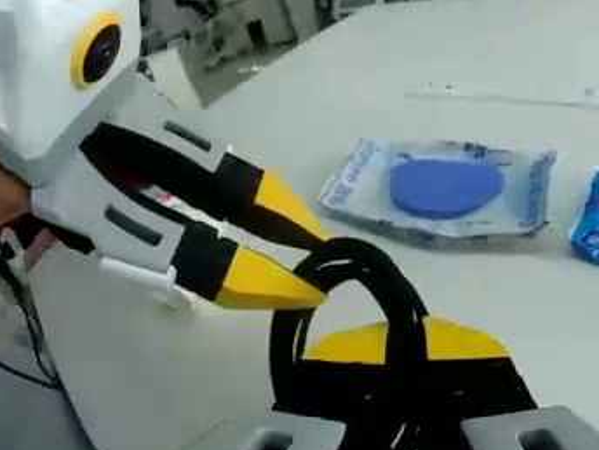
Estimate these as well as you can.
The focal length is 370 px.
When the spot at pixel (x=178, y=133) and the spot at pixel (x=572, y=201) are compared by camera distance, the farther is the spot at pixel (x=572, y=201).
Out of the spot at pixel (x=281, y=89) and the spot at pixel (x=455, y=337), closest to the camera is the spot at pixel (x=455, y=337).
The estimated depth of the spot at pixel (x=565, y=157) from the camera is 27.9 cm.
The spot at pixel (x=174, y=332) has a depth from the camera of 32.4 cm.
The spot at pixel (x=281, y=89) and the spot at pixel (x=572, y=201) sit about 56.0 cm from each other.
